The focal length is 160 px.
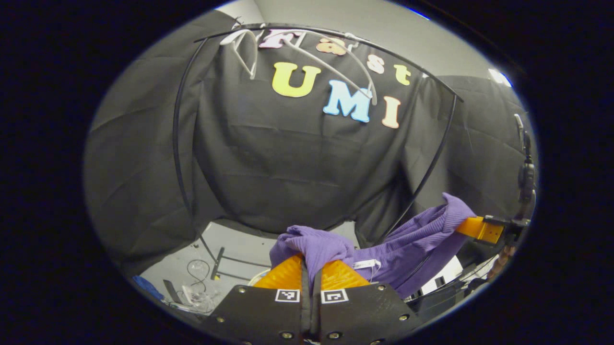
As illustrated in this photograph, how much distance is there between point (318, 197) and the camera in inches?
49.22

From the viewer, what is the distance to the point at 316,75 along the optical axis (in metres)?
0.928

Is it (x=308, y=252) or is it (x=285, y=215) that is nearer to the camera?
(x=308, y=252)

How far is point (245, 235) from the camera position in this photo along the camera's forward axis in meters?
1.099

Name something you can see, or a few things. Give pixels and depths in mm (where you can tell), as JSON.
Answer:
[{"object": "floor", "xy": [249, 249], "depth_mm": 973}, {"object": "black rail", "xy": [336, 36]}, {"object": "white tag", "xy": [367, 264]}, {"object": "white hangers", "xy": [324, 65]}, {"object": "purple knitted garment", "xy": [407, 239]}]

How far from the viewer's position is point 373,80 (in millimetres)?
988

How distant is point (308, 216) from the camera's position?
4.224 feet

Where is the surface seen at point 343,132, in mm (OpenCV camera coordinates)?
(274, -364, 1112)

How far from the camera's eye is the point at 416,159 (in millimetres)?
1041

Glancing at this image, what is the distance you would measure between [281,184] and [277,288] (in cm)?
110.2

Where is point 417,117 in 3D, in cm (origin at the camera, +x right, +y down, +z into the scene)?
(103.5, -61.3, 107.4)

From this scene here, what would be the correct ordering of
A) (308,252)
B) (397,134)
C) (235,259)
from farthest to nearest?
1. (397,134)
2. (235,259)
3. (308,252)

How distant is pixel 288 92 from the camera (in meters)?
0.954

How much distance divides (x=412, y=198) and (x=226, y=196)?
123.8 cm

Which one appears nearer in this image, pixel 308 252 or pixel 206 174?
pixel 308 252

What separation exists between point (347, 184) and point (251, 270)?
1077 mm

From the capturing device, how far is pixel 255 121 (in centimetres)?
97.7

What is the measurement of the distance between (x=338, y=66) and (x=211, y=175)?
1.417m
